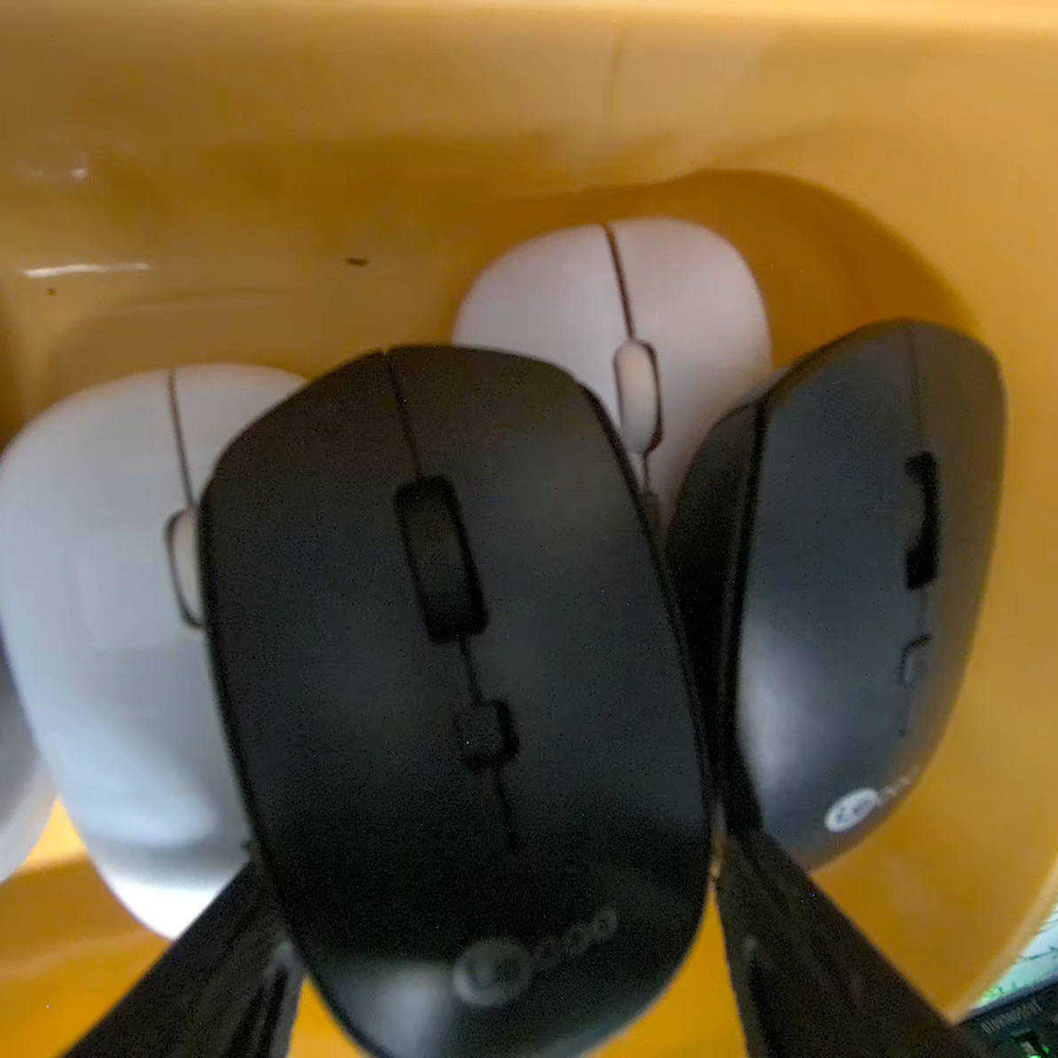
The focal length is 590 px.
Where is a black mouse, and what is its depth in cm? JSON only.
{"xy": [836, 512], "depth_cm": 7.8}
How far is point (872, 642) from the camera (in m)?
0.082
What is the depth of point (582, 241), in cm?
8.6
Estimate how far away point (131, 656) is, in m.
0.076
